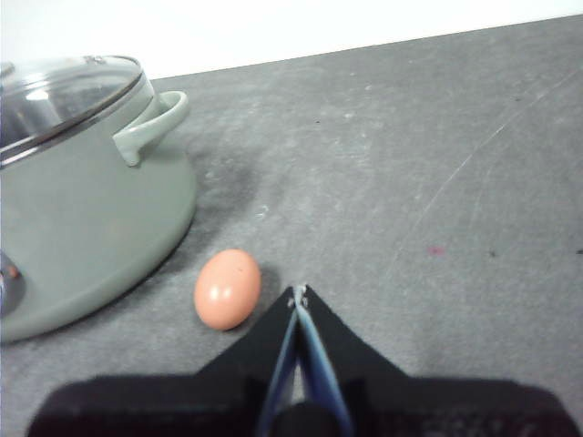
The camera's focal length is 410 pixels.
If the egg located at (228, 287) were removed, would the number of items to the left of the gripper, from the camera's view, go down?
yes

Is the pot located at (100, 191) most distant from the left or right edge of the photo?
right

